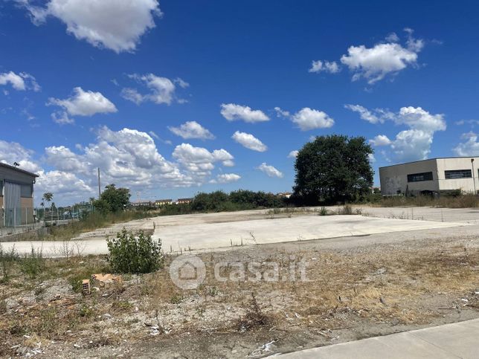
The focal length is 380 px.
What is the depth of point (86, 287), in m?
7.350
